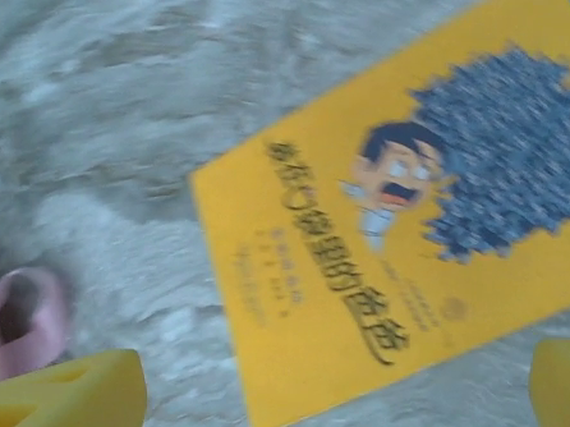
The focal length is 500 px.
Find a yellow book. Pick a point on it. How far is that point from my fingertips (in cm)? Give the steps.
Where the fingertips would meet: at (335, 368), depth ≈ 9.3 cm
Yellow book: at (456, 217), depth ≈ 21.8 cm
Forward = object depth − fingertip depth = 21.8 − 9.3 = 12.5 cm
Right of the fingertips ≈ 5.4 cm
Down from the fingertips ≈ -1.9 cm
Distance = √(forward² + right² + down²) = √(12.5² + 5.4² + (-1.9)²) = 13.7 cm
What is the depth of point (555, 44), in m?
0.226
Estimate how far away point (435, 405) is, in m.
0.212
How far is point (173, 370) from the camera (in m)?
0.268
